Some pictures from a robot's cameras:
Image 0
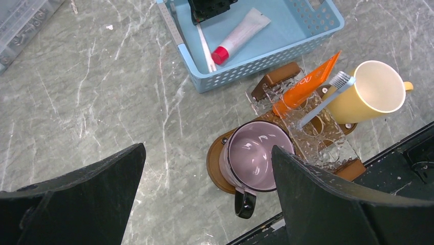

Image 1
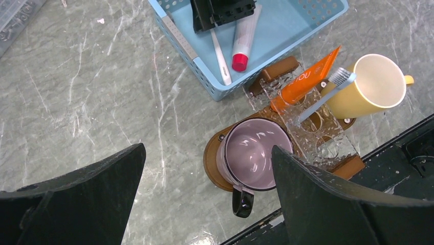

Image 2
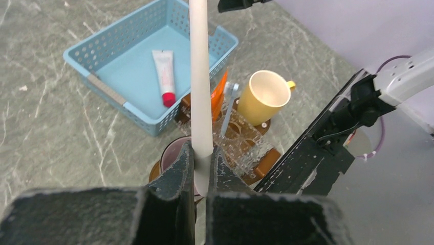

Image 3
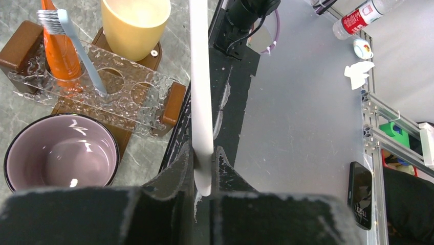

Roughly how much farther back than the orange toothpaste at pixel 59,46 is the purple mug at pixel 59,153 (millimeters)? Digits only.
67

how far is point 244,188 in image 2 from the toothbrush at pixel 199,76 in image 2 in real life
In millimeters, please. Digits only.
71

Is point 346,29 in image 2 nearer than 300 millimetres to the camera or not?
No.

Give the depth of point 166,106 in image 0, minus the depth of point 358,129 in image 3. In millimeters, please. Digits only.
-228

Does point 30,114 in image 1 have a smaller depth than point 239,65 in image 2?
Yes.

